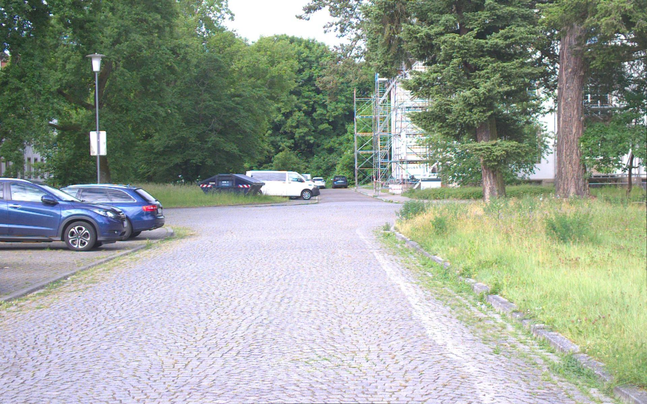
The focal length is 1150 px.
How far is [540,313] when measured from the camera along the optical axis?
11.7 m

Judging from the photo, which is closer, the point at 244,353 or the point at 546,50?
the point at 244,353

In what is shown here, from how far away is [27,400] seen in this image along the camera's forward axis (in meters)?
7.80

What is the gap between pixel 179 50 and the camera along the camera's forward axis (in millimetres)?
78835

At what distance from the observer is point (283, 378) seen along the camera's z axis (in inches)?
339

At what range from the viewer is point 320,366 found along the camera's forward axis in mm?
9087

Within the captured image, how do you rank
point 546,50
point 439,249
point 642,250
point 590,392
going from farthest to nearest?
1. point 546,50
2. point 439,249
3. point 642,250
4. point 590,392

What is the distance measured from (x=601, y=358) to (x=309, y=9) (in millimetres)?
33685

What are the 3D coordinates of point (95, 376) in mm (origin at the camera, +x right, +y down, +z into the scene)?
(-1699, 1336, 8688)

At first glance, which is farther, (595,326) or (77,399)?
(595,326)

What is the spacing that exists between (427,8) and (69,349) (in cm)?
2969

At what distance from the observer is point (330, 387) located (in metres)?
8.18

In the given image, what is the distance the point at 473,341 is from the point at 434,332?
0.73 metres

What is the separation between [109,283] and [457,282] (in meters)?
5.00

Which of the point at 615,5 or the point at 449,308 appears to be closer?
the point at 449,308

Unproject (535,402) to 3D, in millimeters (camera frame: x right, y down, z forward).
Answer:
(1425, 1352, 7663)

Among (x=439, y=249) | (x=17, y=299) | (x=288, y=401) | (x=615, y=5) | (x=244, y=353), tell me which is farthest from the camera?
(x=615, y=5)

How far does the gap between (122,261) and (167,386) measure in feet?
44.3

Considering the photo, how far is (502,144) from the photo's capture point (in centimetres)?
3611

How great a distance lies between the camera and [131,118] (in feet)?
259

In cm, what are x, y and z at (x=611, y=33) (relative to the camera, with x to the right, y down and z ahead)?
(830, -467, 3305)

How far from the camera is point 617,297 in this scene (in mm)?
11255

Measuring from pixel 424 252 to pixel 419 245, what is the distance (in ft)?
7.61
